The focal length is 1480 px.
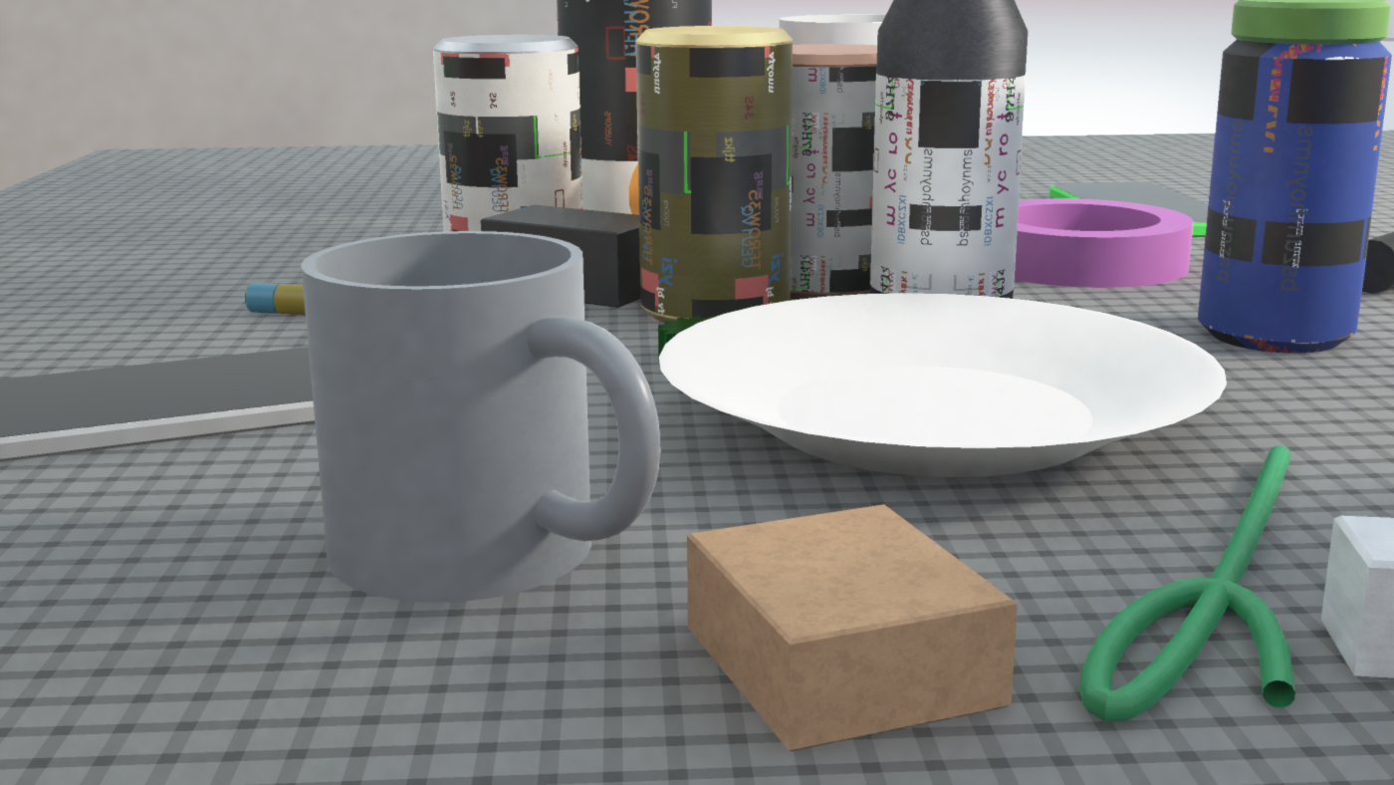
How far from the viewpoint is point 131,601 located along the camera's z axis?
1.233ft

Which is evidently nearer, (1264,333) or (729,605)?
(729,605)

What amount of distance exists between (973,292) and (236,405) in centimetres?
29.5

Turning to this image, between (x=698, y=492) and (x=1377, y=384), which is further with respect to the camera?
(x=1377, y=384)

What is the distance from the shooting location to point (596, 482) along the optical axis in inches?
17.90

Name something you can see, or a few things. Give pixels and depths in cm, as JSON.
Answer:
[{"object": "can", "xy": [714, 168], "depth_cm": 60.8}, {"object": "box", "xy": [848, 625], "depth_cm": 30.2}]

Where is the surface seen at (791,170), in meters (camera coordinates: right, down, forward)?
(0.040, -0.095, 0.636)

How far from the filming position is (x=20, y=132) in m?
3.322

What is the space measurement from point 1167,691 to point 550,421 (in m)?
0.159

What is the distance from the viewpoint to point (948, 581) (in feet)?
1.058

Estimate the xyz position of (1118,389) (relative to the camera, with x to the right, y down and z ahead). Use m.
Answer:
(0.146, -0.001, 0.513)

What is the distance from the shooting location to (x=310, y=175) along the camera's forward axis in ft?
3.438

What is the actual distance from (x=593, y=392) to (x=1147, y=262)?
11.81 inches

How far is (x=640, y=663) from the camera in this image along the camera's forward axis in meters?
0.341

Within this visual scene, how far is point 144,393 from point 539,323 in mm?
221

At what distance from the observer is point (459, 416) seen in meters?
0.360

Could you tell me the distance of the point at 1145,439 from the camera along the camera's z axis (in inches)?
19.26

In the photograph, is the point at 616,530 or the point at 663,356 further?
the point at 663,356
